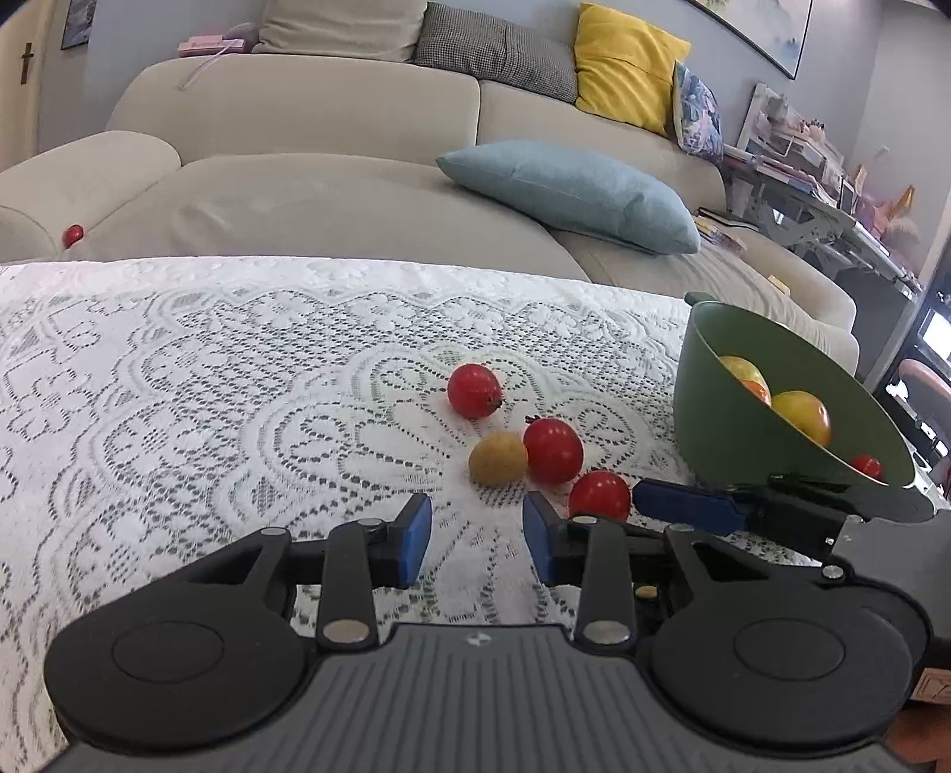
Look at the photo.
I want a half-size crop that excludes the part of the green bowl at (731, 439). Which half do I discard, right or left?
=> Right.
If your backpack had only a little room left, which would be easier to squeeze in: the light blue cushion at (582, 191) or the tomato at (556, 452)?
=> The tomato.
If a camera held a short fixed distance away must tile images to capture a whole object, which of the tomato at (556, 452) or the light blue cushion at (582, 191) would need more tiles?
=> The light blue cushion.
